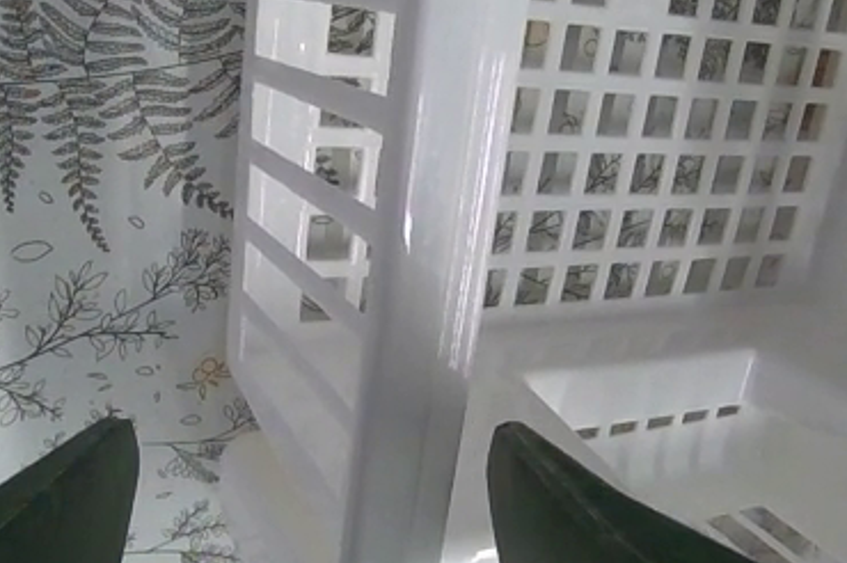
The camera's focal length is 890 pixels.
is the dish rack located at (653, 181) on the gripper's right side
yep
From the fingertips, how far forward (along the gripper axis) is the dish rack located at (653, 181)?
0.159 m
